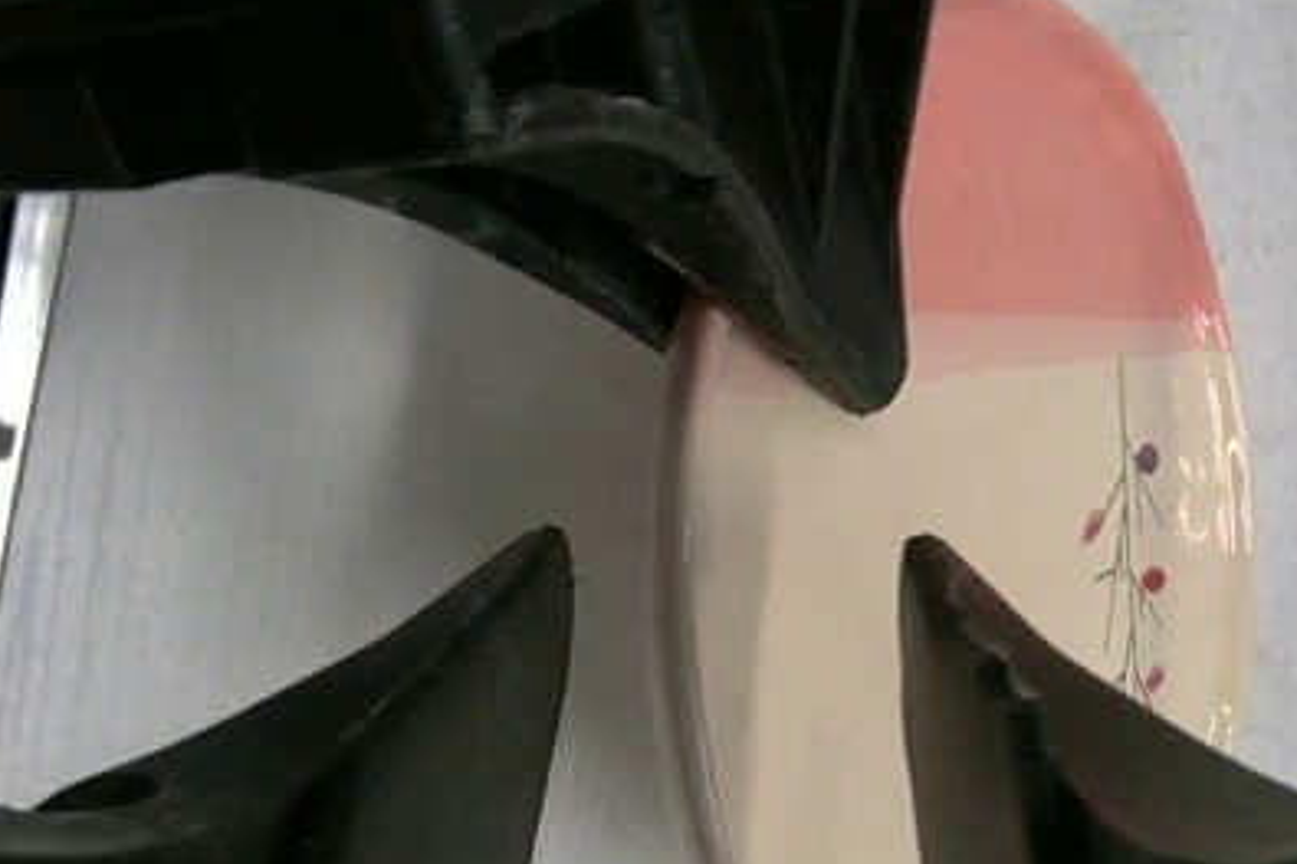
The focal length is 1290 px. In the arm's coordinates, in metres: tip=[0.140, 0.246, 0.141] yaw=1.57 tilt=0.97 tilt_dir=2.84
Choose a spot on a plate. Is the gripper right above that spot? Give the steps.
Plate: at (1065, 428)
Going straight down, the gripper lands at: (692, 557)
Error right in the picture ≈ 0.078 m
Error up in the picture ≈ 0.018 m
Picture right, in the arm's axes = (cos(yaw), sin(yaw)) = (cos(1.57), sin(1.57)) = (0.001, 1.000)
Picture up, in the arm's axes = (-sin(yaw), cos(yaw)) = (-1.000, 0.001)
Move = error right × picture right + error up × picture up = 0.078 × (0.001, 1.000) + 0.018 × (-1.000, 0.001) = (-0.018, 0.078) m
Goal = tip + move = (0.140, 0.246) + (-0.018, 0.078) = (0.122, 0.324) m
Distance to move = √((-0.018)² + 0.078²) = 0.080 m
Lined up (within 0.02 m)? 0.080 ≥ 0.02, so no
